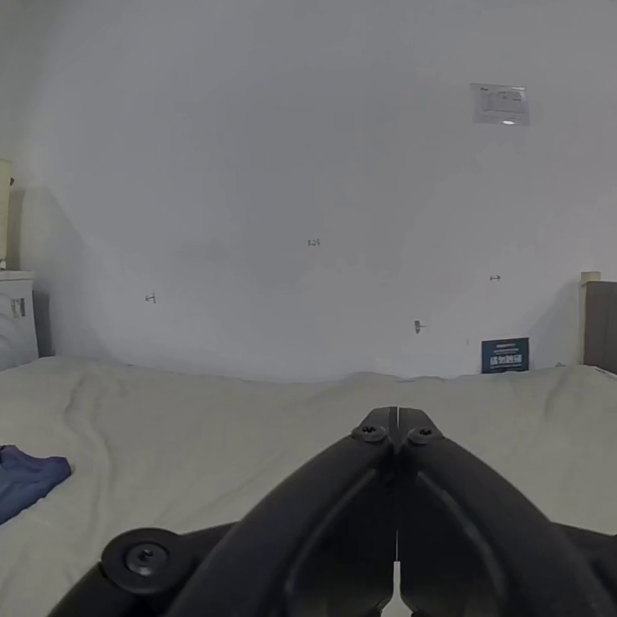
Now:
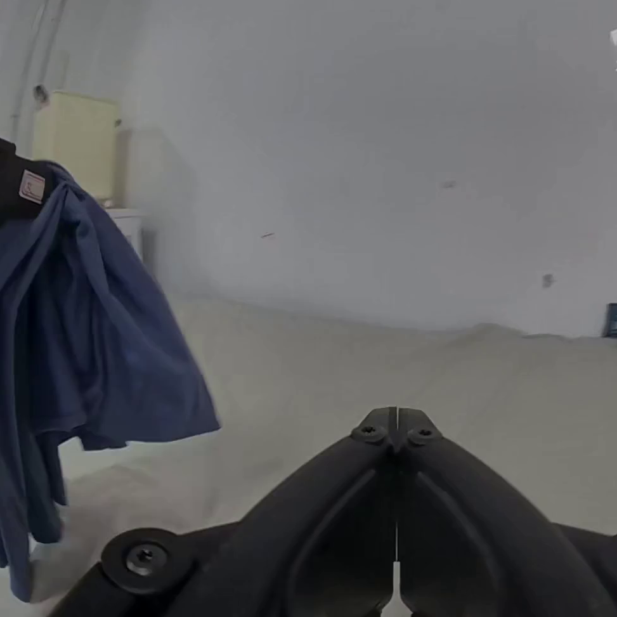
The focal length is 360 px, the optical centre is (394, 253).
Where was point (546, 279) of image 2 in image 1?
[416, 326]
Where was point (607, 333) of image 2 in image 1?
[485, 370]
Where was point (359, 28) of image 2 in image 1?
[233, 93]
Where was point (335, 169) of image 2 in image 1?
[209, 232]
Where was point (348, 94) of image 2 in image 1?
[221, 158]
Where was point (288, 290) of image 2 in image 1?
[173, 352]
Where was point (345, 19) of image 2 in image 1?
[222, 83]
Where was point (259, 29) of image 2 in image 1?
[144, 92]
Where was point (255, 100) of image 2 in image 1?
[137, 163]
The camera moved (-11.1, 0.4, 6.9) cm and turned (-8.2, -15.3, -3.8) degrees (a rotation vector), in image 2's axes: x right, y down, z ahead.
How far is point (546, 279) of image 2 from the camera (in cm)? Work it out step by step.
Same point in image 1: (416, 326)
Lens distortion: too large to triangulate
Estimated depth ≈ 108.1 cm
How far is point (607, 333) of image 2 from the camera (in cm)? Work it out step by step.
Same point in image 1: (485, 370)
Lens distortion: too large to triangulate
Estimated depth ≈ 104.7 cm
